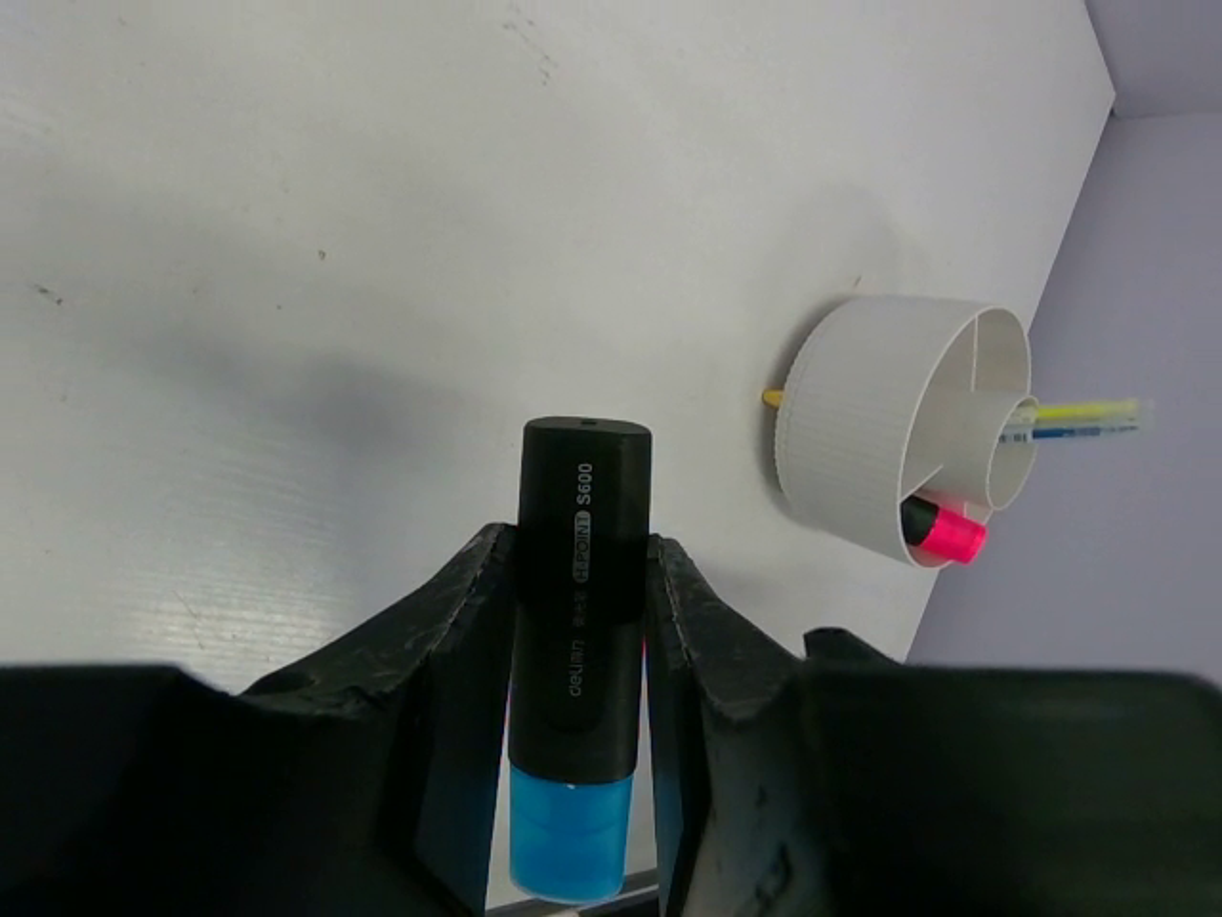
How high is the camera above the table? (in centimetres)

25.8

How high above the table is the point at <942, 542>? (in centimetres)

9.3

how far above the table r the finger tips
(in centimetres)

15.2

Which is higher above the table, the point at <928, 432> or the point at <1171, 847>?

point at <1171, 847>

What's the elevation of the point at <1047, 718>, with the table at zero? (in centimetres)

25.0

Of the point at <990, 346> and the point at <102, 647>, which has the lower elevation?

point at <102, 647>

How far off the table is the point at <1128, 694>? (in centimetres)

25.2

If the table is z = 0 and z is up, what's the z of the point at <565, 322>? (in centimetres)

0.0

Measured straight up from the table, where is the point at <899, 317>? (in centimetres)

6.0

